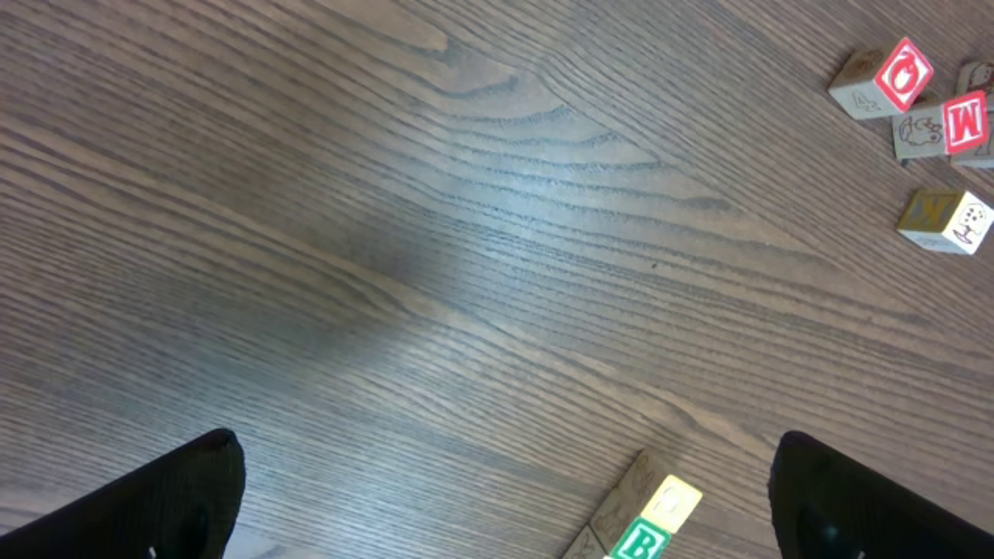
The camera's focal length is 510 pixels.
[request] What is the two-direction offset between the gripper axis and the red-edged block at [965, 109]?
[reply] right: 10.5 inches, up: 1.4 inches
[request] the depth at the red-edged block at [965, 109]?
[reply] 11.3 inches
